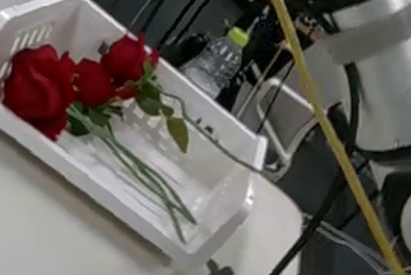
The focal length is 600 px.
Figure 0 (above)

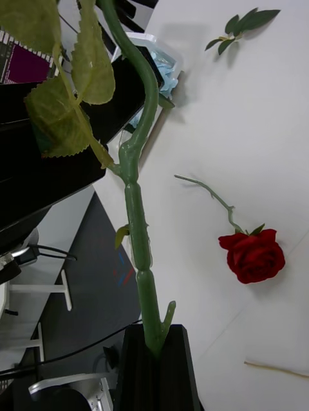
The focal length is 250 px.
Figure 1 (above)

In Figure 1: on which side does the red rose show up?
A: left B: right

B

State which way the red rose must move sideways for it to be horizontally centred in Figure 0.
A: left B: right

B

